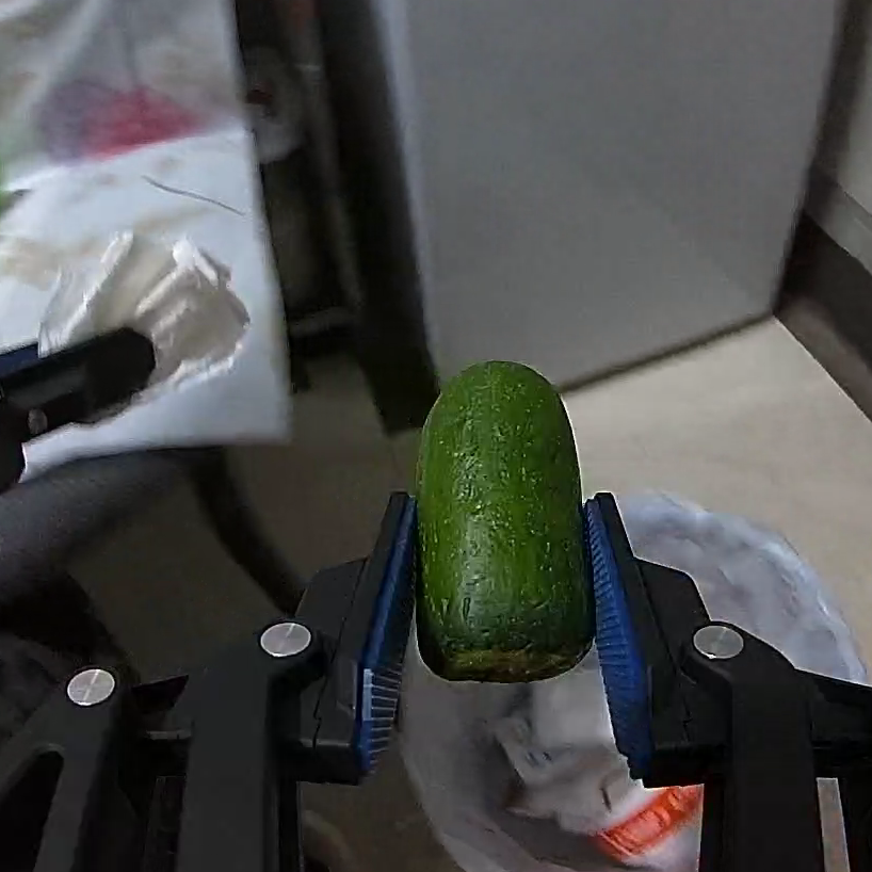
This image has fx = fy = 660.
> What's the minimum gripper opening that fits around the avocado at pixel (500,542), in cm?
2.8 cm
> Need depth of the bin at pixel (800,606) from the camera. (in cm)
36.1 cm
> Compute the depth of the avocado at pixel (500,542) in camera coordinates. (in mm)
98 mm
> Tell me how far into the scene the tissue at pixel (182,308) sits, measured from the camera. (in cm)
17.5 cm
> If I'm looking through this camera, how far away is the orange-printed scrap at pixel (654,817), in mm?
385 mm
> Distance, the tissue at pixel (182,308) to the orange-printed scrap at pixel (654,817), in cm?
45.9 cm
